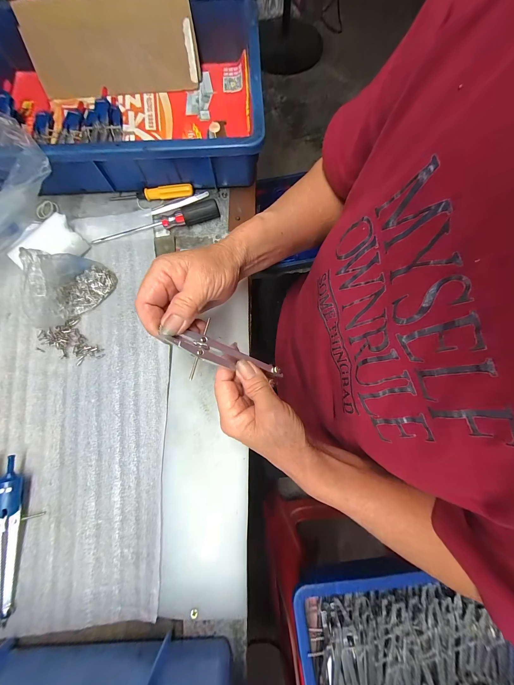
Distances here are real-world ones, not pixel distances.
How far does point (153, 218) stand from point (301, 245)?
22.5 cm

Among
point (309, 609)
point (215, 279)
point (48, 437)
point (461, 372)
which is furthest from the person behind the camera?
point (309, 609)

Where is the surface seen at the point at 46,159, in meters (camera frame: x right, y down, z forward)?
(-0.251, -0.219, 0.295)

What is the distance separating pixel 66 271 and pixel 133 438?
0.714 feet

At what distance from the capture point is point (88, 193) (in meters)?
0.368

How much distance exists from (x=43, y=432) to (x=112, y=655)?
0.715 feet

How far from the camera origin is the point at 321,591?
0.325 meters

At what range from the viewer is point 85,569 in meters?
0.248

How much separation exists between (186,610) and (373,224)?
1.230 feet

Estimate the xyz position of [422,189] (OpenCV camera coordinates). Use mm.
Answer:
(94, -87, 140)

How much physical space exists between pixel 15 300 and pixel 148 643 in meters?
0.407

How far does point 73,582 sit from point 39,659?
5.2cm

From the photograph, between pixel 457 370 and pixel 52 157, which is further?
pixel 52 157

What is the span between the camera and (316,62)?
57.35 inches

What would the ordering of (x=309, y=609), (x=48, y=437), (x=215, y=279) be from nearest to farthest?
(x=215, y=279) < (x=48, y=437) < (x=309, y=609)

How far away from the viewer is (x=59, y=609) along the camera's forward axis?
0.240 metres

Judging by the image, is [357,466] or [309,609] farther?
[309,609]

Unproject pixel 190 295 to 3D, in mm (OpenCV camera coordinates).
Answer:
(-52, -37, 194)

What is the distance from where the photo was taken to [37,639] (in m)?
0.233

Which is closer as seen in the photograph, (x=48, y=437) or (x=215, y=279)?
(x=215, y=279)

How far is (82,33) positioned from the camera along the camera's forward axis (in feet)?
1.231

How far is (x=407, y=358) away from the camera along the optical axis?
0.161 meters

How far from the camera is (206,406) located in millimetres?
283
